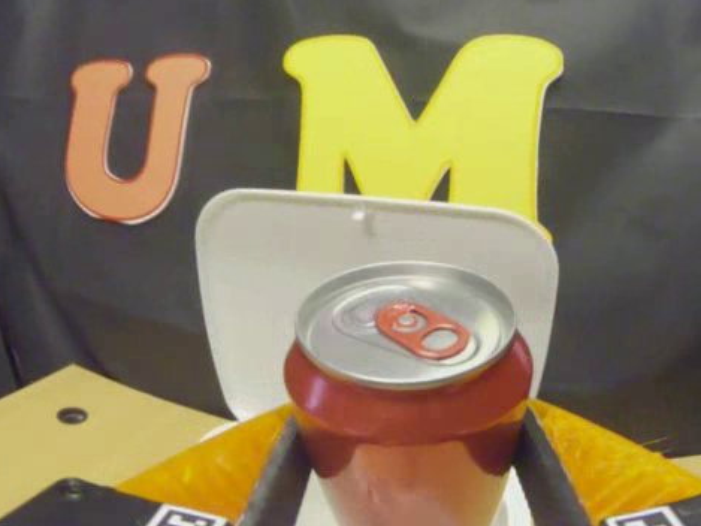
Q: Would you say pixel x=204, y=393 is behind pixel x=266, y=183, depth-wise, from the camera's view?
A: Yep.
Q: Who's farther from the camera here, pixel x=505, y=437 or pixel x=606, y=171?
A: pixel x=606, y=171
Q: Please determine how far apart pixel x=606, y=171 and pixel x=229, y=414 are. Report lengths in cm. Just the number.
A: 67.5
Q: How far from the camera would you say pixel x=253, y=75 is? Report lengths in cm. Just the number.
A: 59.4
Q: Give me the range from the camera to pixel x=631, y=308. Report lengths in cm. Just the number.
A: 47.8
